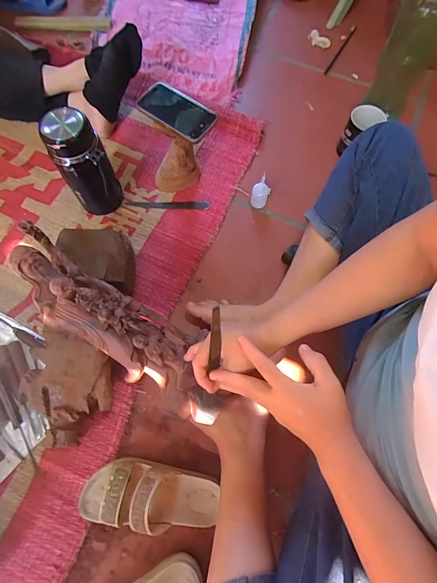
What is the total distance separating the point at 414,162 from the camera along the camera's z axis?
0.462 meters

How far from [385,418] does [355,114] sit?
67.2cm

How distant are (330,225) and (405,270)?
190mm

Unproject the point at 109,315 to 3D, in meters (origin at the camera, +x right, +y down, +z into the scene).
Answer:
(-0.158, 0.035, 0.454)

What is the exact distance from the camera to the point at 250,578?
0.351 metres

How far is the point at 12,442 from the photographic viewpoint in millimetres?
543

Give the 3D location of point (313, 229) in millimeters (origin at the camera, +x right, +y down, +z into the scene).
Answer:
(160, -104, 527)

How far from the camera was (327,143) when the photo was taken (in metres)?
0.796

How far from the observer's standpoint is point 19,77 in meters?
0.677

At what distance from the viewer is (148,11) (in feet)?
2.972

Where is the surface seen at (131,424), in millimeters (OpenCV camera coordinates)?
(-156, 239, 562)

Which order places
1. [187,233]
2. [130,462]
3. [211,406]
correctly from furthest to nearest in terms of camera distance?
[187,233] > [130,462] > [211,406]

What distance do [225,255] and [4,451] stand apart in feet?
1.776

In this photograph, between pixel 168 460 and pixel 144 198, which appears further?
pixel 144 198

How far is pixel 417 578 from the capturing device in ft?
0.836

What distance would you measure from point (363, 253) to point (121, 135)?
2.238ft

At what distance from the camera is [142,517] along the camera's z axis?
45.5 centimetres

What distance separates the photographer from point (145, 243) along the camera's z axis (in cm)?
68.3

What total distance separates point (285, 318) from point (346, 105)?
72.0 cm

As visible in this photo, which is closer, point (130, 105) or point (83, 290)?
point (83, 290)

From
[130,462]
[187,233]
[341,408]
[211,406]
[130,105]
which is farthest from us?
[130,105]

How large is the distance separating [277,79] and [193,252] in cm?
57.8

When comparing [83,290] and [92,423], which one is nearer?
[83,290]
